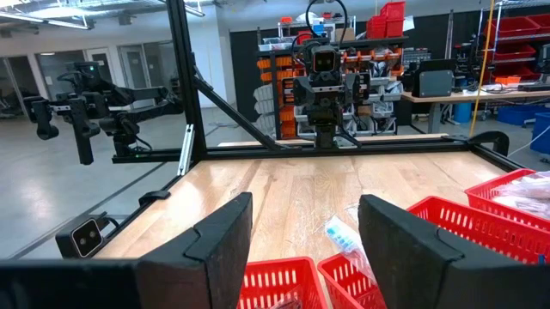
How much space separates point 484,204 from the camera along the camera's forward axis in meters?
0.37

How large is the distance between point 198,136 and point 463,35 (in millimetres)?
4766

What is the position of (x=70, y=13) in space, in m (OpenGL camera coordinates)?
(-3.356, 2.330, -4.519)

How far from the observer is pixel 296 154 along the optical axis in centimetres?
76.1

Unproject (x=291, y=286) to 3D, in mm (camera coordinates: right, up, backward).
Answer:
(15, -132, -283)

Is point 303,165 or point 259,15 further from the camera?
point 259,15

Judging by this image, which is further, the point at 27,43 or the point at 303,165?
the point at 27,43

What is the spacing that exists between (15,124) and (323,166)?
5916 mm

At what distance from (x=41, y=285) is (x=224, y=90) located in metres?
4.97

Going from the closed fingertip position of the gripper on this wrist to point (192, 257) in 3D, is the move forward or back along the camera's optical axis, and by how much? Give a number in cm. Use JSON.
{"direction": "back", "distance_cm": 5.0}

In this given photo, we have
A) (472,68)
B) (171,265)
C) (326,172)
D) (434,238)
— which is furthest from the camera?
(472,68)

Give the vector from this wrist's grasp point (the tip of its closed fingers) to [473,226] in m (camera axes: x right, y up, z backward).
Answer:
(0.233, -0.068, -0.235)

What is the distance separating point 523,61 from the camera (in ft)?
11.56

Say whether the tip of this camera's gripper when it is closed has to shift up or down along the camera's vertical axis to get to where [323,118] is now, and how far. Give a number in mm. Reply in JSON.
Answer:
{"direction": "up", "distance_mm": 115}

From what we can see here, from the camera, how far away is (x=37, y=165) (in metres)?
3.51

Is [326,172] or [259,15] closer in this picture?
[326,172]

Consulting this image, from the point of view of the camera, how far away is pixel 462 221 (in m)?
0.35

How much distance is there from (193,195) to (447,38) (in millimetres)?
4797

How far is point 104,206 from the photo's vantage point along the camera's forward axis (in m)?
2.37

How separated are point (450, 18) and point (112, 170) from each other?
499.0 cm

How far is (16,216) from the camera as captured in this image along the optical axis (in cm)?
225.6

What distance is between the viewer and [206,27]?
4591 mm

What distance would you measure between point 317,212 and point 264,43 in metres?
2.48

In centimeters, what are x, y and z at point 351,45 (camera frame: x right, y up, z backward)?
(56.3, 83.5, -209.5)

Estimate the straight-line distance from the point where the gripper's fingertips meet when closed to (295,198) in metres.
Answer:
0.43

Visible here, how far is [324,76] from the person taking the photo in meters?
0.58

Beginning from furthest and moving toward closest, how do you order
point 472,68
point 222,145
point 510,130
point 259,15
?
point 259,15 > point 510,130 > point 472,68 > point 222,145
